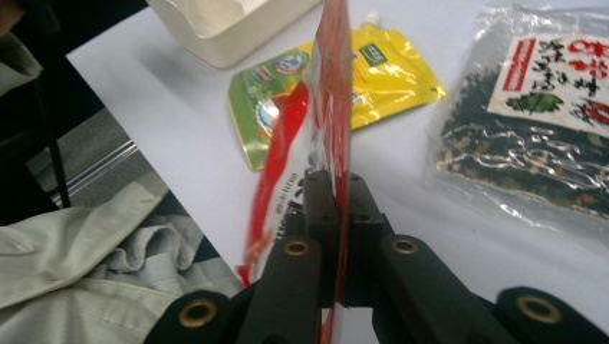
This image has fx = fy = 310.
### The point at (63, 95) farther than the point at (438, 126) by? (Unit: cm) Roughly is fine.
98 cm

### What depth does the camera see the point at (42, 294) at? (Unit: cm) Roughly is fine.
23 cm

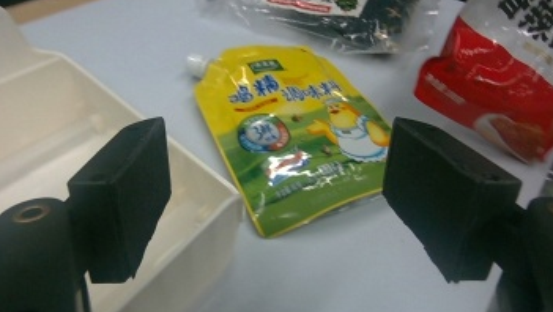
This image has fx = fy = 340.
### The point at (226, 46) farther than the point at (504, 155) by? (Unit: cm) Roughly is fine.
7 cm

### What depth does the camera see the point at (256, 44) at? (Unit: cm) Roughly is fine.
39 cm

